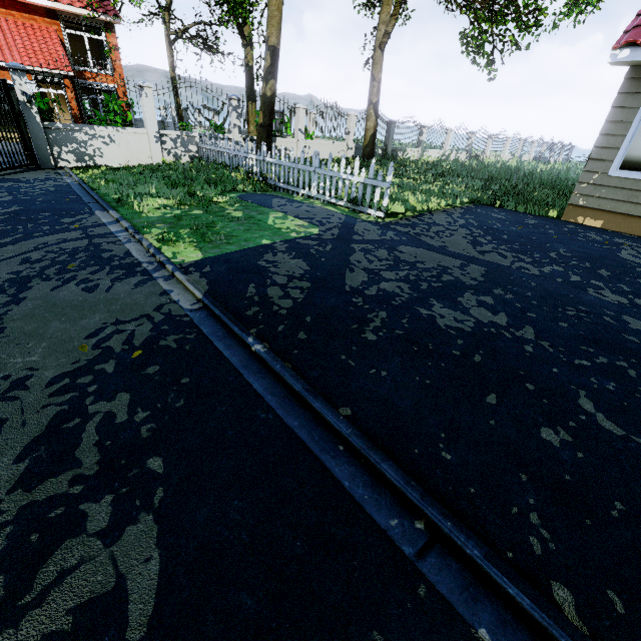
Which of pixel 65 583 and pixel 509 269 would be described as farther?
pixel 509 269

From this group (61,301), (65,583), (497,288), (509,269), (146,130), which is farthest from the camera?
(146,130)

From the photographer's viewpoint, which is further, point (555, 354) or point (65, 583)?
point (555, 354)

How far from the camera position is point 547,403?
2.38 metres

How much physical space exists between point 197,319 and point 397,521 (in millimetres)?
2446

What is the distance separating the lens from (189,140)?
40.6 feet

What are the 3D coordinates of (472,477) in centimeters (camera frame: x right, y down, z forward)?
(89, 92, 188)

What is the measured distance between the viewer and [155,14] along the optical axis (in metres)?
27.1

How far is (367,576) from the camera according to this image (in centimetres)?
144

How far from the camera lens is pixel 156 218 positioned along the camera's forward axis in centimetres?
602

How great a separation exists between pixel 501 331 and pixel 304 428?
2.27 metres

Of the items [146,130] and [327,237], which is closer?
[327,237]

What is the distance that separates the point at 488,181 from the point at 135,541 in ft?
43.9

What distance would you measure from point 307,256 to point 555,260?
3986 mm

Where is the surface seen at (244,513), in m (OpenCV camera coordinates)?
(-0.38, 0.97, 1.62)

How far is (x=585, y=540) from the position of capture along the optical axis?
1.61m

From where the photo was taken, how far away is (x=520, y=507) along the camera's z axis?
5.70 ft

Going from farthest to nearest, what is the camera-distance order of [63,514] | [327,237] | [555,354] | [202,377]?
[327,237]
[555,354]
[202,377]
[63,514]

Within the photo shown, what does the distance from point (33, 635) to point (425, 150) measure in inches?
990

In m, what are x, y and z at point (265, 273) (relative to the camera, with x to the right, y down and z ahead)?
(-0.70, -0.60, 4.11)

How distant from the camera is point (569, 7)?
25250mm

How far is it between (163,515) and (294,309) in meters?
2.17

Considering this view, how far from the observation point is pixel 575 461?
198cm
